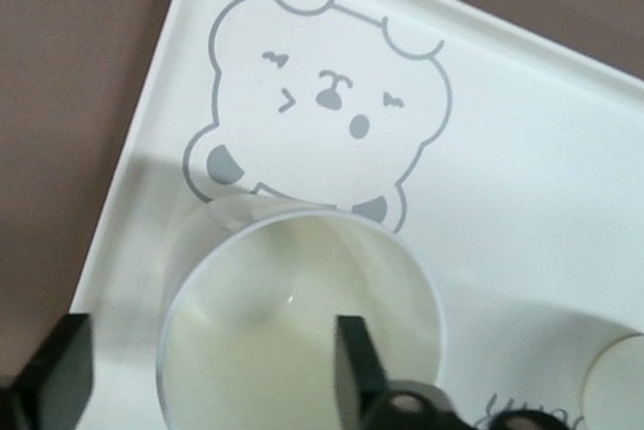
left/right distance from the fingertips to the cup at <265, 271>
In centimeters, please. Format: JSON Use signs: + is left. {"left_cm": -1.6}
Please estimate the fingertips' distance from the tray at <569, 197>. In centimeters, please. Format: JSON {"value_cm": 18.3}
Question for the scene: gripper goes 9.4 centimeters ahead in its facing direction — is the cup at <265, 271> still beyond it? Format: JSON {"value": false}
